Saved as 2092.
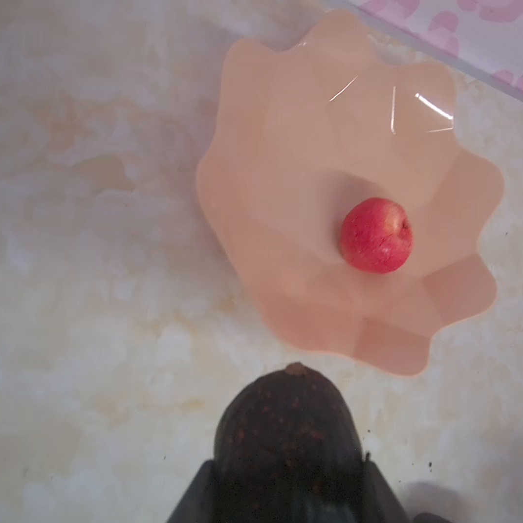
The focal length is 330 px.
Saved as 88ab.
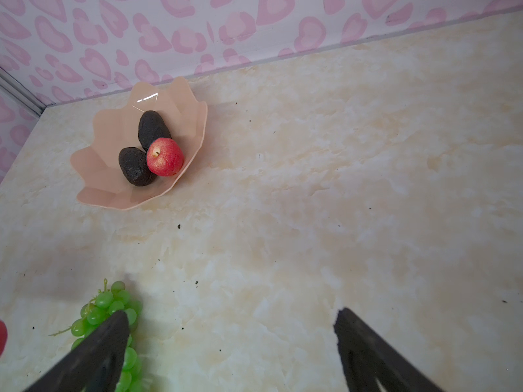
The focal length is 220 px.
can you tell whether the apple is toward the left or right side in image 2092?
right
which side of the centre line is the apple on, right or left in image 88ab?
left
